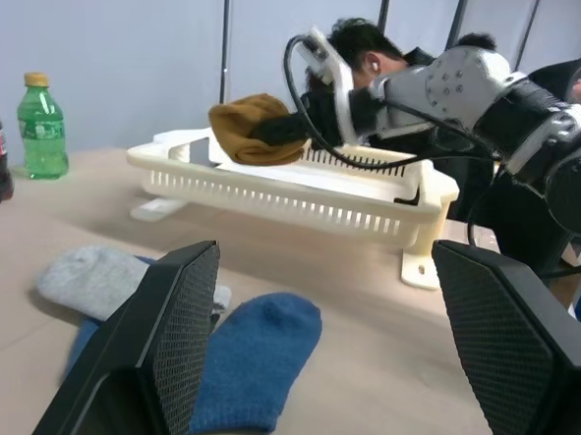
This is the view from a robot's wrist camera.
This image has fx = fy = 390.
The distance between the camera and the blue sock at [252, 355] comes out to 279 millimetres.
The estimated depth of point [34, 351] from the camera is 273 millimetres.
The range from the camera to point [377, 311] is 362 millimetres.
Seen from the camera, of point [39, 174] and point [363, 422] the further one is point [39, 174].
Point [130, 251] is at a depth of 422 millimetres.
In this image, the depth of point [327, 389] is roughly 266 millimetres.
Point [139, 362] lies at roughly 57 millimetres from the camera.
